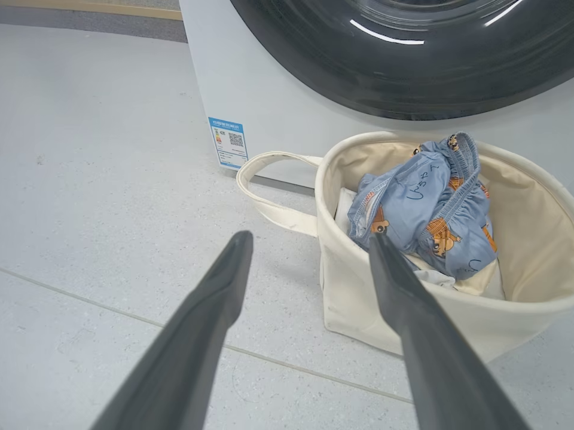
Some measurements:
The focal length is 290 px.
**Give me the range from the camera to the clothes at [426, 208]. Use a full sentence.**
The estimated depth of the clothes at [426, 208] from the camera is 31.3 cm.

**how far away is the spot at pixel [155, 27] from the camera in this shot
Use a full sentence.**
Looking through the camera, the spot at pixel [155, 27] is about 115.7 cm away.

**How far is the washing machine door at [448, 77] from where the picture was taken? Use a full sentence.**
The distance from the camera to the washing machine door at [448, 77] comes out to 31.2 cm.

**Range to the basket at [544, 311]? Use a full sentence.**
From where the picture was taken, the basket at [544, 311] is about 23.2 cm away.

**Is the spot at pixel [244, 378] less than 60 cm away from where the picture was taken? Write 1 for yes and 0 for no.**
1

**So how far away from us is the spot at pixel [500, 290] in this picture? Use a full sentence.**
From the lens, the spot at pixel [500, 290] is about 37.0 cm away.

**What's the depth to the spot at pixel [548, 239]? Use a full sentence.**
The spot at pixel [548, 239] sits 31.5 cm from the camera.

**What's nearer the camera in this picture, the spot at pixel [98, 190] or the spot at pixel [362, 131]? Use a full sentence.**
For the spot at pixel [98, 190] versus the spot at pixel [362, 131], closer to the camera is the spot at pixel [362, 131].

